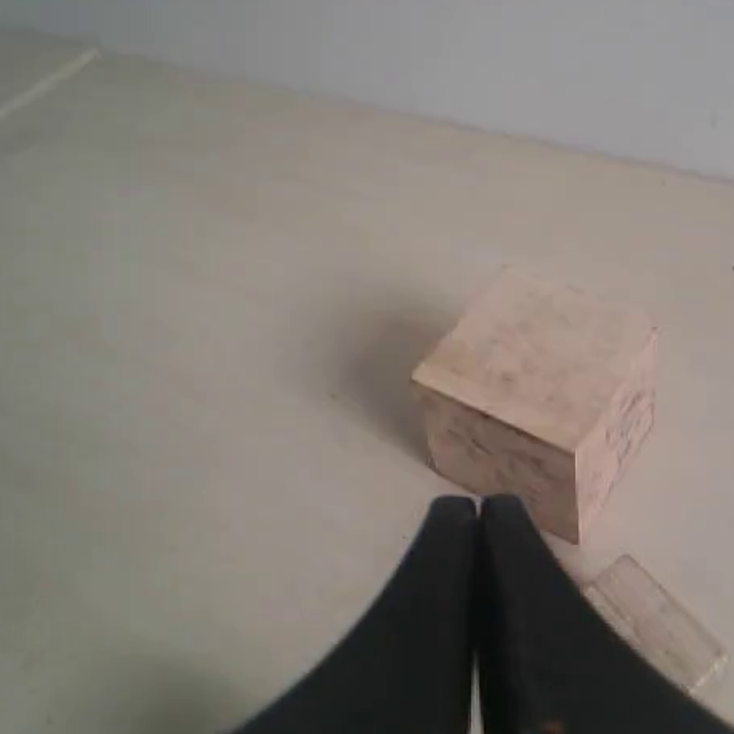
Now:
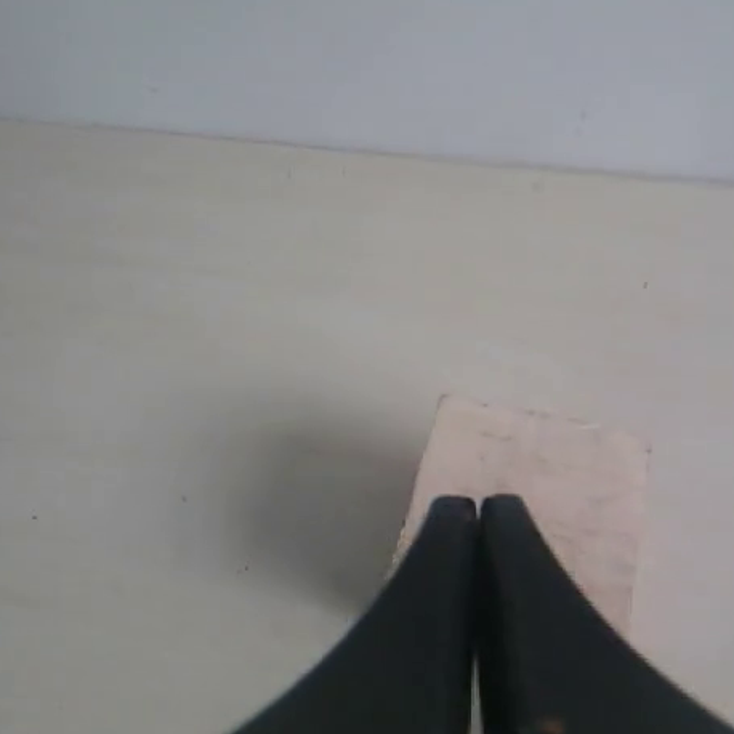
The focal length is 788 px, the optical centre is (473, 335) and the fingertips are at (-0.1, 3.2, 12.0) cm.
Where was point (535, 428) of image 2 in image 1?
[568, 297]
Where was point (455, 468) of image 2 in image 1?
[495, 310]
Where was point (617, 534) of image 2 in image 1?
[603, 373]
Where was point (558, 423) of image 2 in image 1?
[588, 299]
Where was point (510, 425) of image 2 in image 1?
[549, 291]
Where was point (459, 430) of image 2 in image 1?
[509, 288]
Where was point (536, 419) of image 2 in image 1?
[571, 292]
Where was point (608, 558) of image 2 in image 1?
[588, 387]
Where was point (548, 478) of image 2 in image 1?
[563, 329]
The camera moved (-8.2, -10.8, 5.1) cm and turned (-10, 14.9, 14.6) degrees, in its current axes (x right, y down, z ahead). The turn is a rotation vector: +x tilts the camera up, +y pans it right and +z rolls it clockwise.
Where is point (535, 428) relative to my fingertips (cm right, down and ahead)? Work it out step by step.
Same point in image 1: (568, 297)
Lens distortion: small
Corrected for the turn = (568, 297) rotated by (10, -14.9, -14.6) degrees = (332, 160)
Disparity in y = 160 − 428 = -268 px
Pixels from centre = 160 − 335 = -175 px
Depth = (focal length × move down − pixels from centre × move ahead) / disparity = (788 × (-10.8) − (-175) × 5.1) / (-268) = (-8510.4 − (-892.5)) / (-268) = -7617.9 / (-268) = 28.4 cm
Right of the camera = (x − centre x) × depth / focal length = (535 − 473) × 28.4 / 788 = 2.2 cm
Down from the camera = (y − centre y) × depth / focal length = (428 − 335) × 28.4 / 788 = 3.4 cm
From the fingertips = (right, down, depth) − fingertips = (2.2, 3.4, 28.4) − (-0.1, 3.2, 12.0) = (2.3, 0.2, 16.4) cm
Between the fingers? no
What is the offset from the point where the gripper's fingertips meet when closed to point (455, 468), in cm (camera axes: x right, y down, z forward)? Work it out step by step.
Same point in image 1: (495, 310)
Lens distortion: small
Corrected for the turn = (495, 310) rotated by (10, -14.9, -14.6) degrees = (261, 190)
Disparity in y = 190 − 468 = -278 px
Pixels from centre = 190 − 335 = -145 px
Depth = (focal length × move down − pixels from centre × move ahead) / disparity = (788 × (-10.8) − (-145) × 5.1) / (-278) = (-8510.4 − (-739.5)) / (-278) = -7770.9 / (-278) = 28.0 cm
Right of the camera = (x − centre x) × depth / focal length = (455 − 473) × 28.0 / 788 = -0.6 cm
Down from the camera = (y − centre y) × depth / focal length = (468 − 335) × 28.0 / 788 = 4.7 cm
From the fingertips = (right, down, depth) − fingertips = (-0.6, 4.7, 28.0) − (-0.1, 3.2, 12.0) = (-0.5, 1.5, 16.0) cm
Between the fingers? no
